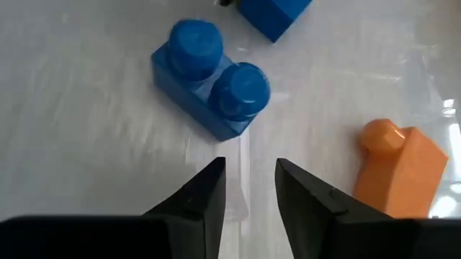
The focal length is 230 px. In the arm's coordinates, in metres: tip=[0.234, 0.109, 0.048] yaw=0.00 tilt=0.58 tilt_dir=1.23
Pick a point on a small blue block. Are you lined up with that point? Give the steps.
Small blue block: at (217, 87)
Spot straight below the gripper: (227, 170)
Error right in the picture ≈ -0.016 m
Error up in the picture ≈ 0.041 m
Picture right, in the arm's axes = (cos(yaw), sin(yaw)) = (cos(0.00), sin(0.00)) = (1.000, 0.000)
Picture up, in the arm's axes = (-sin(yaw), cos(yaw)) = (0.000, 1.000)
Move = error right × picture right + error up × picture up = -0.016 × (1.000, 0.000) + 0.041 × (0.000, 1.000) = (-0.016, 0.041) m
Goal = tip + move = (0.234, 0.109) + (-0.016, 0.041) = (0.218, 0.150) m
Distance to move = √((-0.016)² + 0.041²) = 0.044 m
Lined up (within 0.02 m)? 0.044 ≥ 0.02, so no
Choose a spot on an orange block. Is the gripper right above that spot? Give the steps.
Orange block: at (404, 166)
Spot straight below the gripper: (227, 170)
Error right in the picture ≈ 0.123 m
Error up in the picture ≈ 0.002 m
Picture right, in the arm's axes = (cos(yaw), sin(yaw)) = (cos(0.00), sin(0.00)) = (1.000, 0.000)
Picture up, in the arm's axes = (-sin(yaw), cos(yaw)) = (0.000, 1.000)
Move = error right × picture right + error up × picture up = 0.123 × (1.000, 0.000) + 0.002 × (0.000, 1.000) = (0.123, 0.002) m
Goal = tip + move = (0.234, 0.109) + (0.123, 0.002) = (0.357, 0.111) m
Distance to move = √(0.123² + 0.002²) = 0.123 m
Lined up (within 0.02 m)? 0.123 ≥ 0.02, so no
